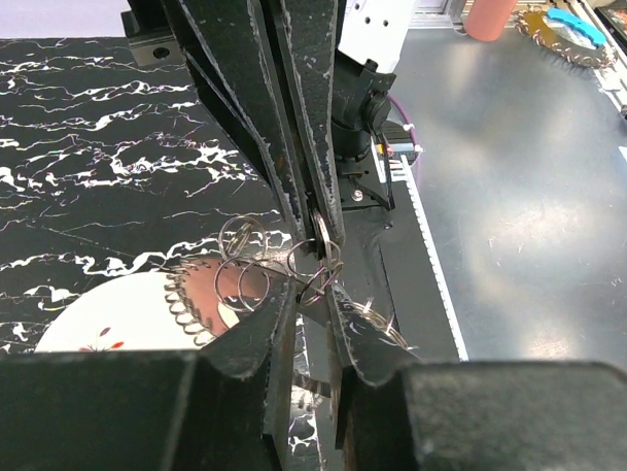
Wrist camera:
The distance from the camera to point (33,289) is 428mm.
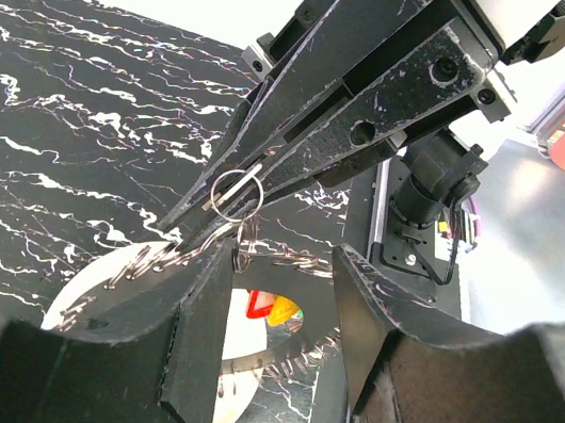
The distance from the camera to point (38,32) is 638mm.
